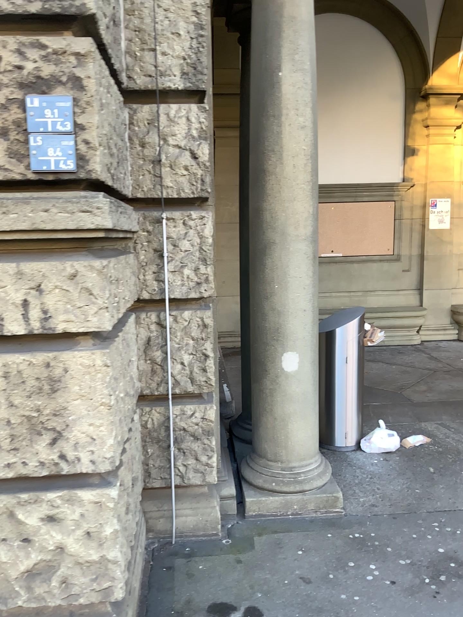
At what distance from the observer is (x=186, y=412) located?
2.70 m

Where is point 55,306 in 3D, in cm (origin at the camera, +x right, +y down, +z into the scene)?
(-59, 1, 171)

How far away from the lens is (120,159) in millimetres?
2336

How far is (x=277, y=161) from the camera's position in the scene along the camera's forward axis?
2820 mm

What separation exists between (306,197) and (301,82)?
0.62 m

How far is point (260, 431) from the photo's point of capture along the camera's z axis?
10.0 ft

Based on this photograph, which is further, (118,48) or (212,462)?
(212,462)

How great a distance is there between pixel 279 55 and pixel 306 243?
1.01m

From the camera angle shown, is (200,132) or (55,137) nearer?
(55,137)

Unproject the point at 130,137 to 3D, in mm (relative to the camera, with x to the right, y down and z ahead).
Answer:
(-470, -772, 2404)

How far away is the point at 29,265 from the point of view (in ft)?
5.55

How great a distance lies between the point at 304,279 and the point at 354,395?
1311mm

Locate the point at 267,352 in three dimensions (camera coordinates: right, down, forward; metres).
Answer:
(0.22, 0.29, 2.98)

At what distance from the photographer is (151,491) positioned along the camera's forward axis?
2.78m

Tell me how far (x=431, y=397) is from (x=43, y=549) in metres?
3.85

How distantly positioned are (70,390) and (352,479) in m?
2.25

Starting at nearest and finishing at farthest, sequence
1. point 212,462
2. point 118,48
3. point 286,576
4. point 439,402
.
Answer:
1. point 118,48
2. point 286,576
3. point 212,462
4. point 439,402

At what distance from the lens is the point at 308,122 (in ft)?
9.36

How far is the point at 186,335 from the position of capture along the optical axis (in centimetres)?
263

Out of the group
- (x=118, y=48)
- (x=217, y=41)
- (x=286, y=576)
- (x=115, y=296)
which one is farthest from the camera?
(x=217, y=41)

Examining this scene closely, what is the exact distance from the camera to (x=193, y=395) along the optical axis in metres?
2.69

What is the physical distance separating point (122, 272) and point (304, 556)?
68.4 inches

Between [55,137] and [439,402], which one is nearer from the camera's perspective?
[55,137]
